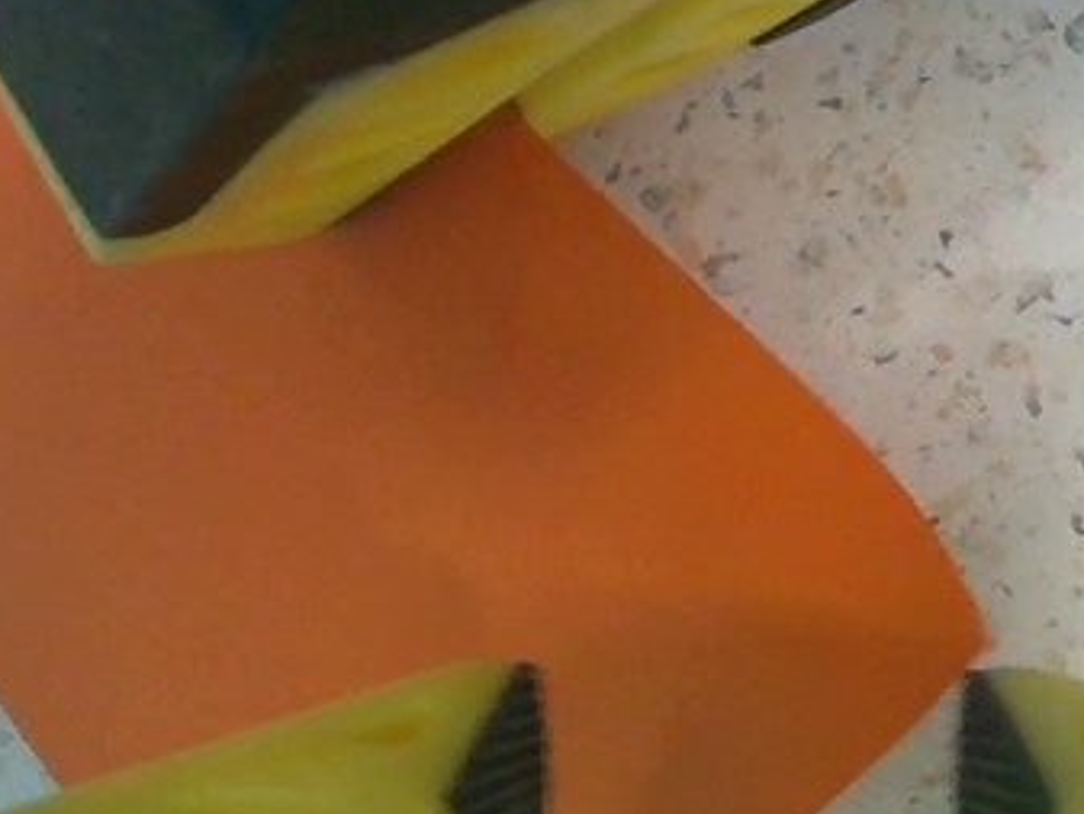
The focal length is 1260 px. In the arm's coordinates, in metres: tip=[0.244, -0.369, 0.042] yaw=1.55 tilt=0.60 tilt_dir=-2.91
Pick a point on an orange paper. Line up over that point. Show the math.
Orange paper: pixel (213, 493)
Where the gripper would land: (804, 649)
Error right in the image ≈ -0.065 m
Error up in the image ≈ 0.014 m
Image right, in the arm's axes = (cos(yaw), sin(yaw)) = (cos(1.55), sin(1.55)) = (0.021, 1.000)
Image up, in the arm's axes = (-sin(yaw), cos(yaw)) = (-1.000, 0.021)
Move = error right × image right + error up × image up = -0.065 × (0.021, 1.000) + 0.014 × (-1.000, 0.021) = (-0.015, -0.065) m
New position = tip + move = (0.244, -0.369) + (-0.015, -0.065) = (0.229, -0.434) m
Length of the move = √((-0.015)² + (-0.065)²) = 0.067 m
Already lined up (within 0.02 m)? 0.067 ≥ 0.02, so no
